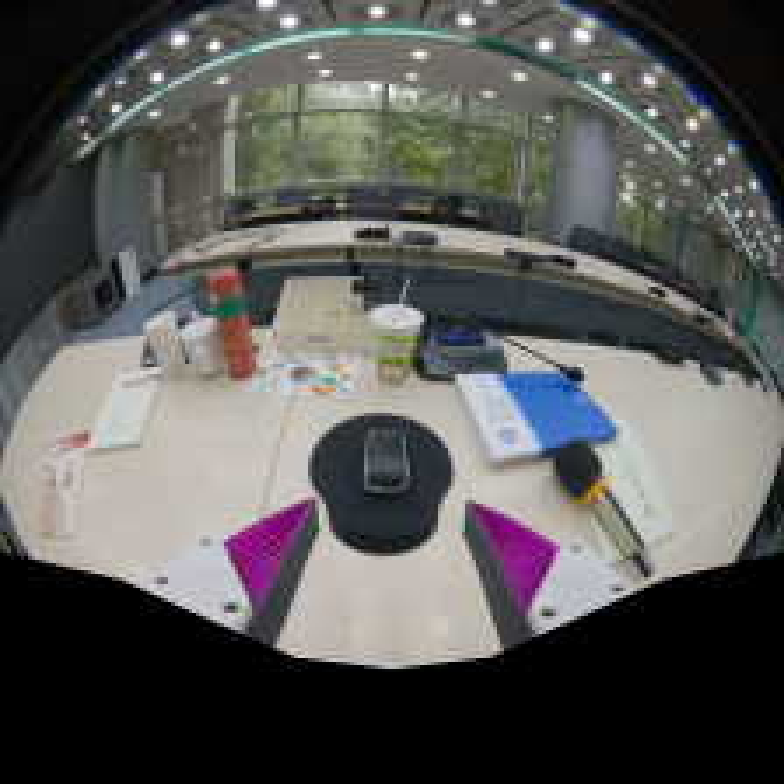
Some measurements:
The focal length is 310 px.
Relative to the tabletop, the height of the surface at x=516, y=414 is 27 millimetres.
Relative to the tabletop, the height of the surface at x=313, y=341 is 31 millimetres.
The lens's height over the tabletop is 370 millimetres.
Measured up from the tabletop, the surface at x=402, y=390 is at 0 millimetres.
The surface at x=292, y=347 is 15 millimetres above the tabletop.
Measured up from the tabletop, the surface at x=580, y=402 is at 30 millimetres.
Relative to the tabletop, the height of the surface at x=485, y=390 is 24 millimetres.
